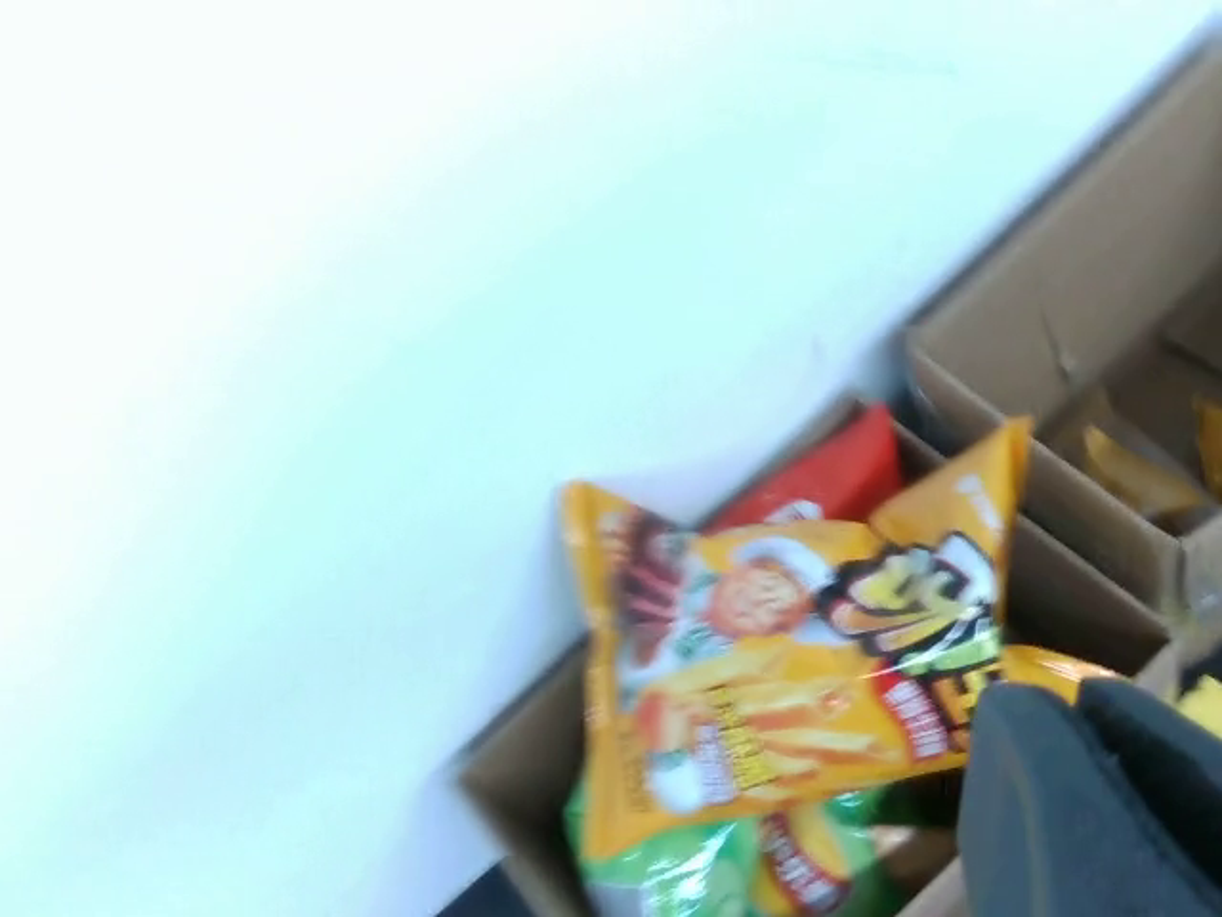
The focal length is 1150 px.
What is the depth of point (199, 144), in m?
0.351
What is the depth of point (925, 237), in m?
0.592
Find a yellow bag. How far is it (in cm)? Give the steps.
Position in the image: (762, 688)
Opposite edges: (587, 672), (1003, 611)
Apparent size = sqrt((1003 - 587)^2 + (672 - 611)^2) = 420 px
Actual size ≈ 19.5 cm
Depth = focal length * actual size / apparent size = 1150 * 19.5 / 420 = 53.4 cm
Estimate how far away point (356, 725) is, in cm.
58.3
